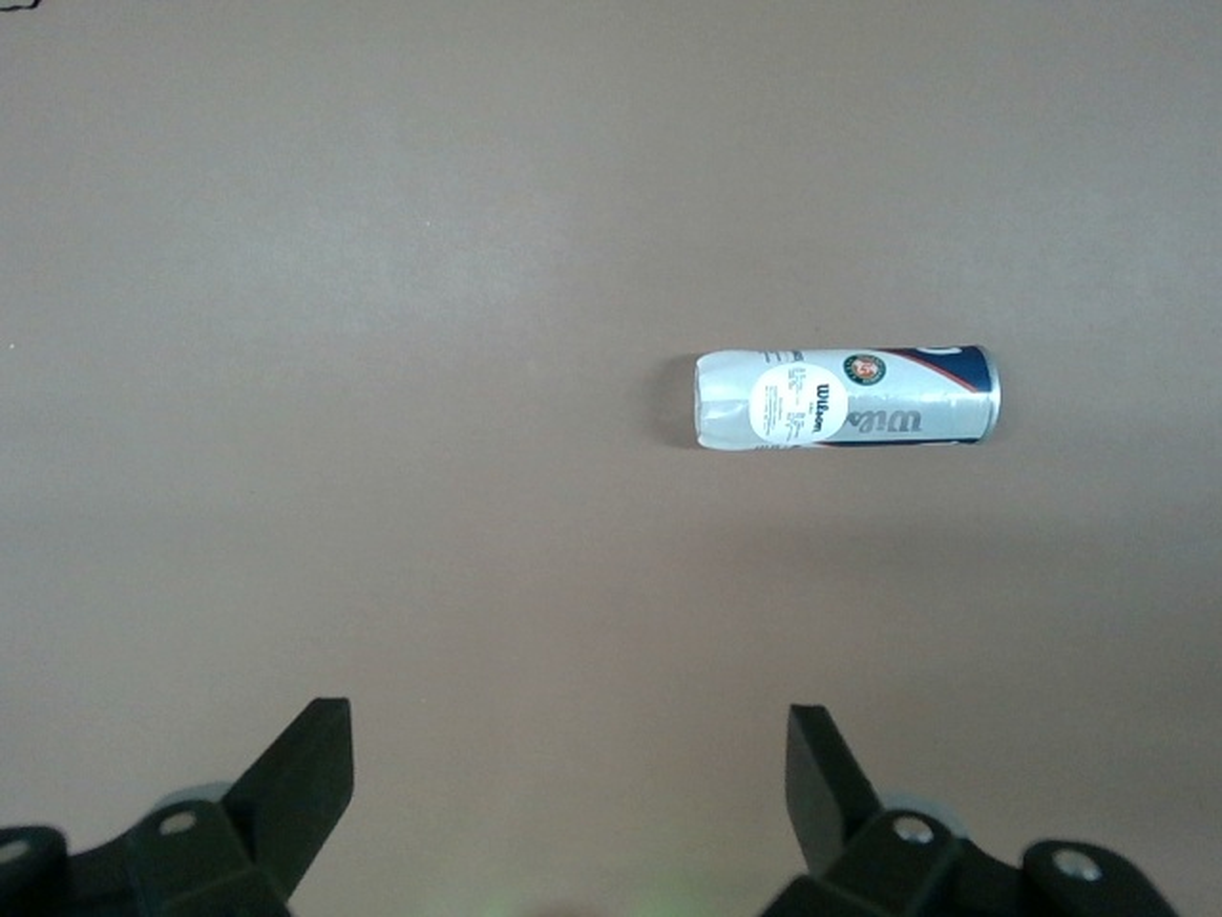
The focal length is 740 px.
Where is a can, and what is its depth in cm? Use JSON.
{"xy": [760, 400], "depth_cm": 52.7}
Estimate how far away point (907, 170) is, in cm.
56.7
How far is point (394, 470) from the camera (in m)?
0.622
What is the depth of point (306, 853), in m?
0.129
